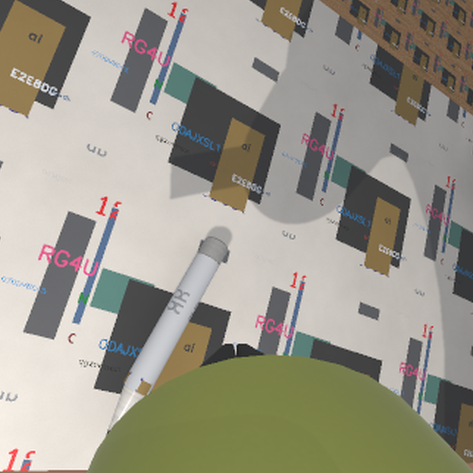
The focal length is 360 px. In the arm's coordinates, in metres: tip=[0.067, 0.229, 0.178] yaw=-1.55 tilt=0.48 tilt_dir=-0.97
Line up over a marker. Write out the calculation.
Marker: at (171, 326)
Going straight down, the gripper lands at: (157, 328)
Offset right in the picture: about 0.007 m
Offset up in the picture: about 0.002 m
Picture right, in the arm's axes = (cos(yaw), sin(yaw)) = (cos(-1.55), sin(-1.55)) = (0.021, -1.000)
Picture up, in the arm's axes = (-sin(yaw), cos(yaw)) = (1.000, 0.021)
Move = offset right * picture right + offset up * picture up = 0.007 * (0.021, -1.000) + 0.002 * (1.000, 0.021) = (0.002, -0.007) m
Goal = tip + move = (0.067, 0.229) + (0.002, -0.007) = (0.069, 0.222) m
Length of the move = sqrt(0.002^2 + (-0.007)^2) = 0.007 m
Lined up before moving (within 0.02 m)? 0.007 < 0.02, so yes
